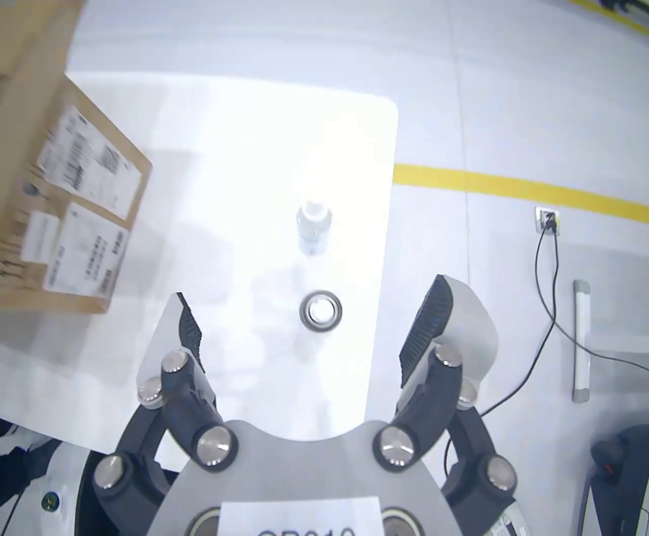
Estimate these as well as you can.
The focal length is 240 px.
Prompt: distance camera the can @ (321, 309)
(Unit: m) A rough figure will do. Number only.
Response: 0.33

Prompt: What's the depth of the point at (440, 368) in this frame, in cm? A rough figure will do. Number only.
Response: 7

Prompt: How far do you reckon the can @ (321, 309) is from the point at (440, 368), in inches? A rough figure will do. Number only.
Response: 10

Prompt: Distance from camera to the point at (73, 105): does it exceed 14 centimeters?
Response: Yes

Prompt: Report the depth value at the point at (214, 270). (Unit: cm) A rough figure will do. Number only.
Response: 34

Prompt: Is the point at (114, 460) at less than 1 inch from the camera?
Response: No

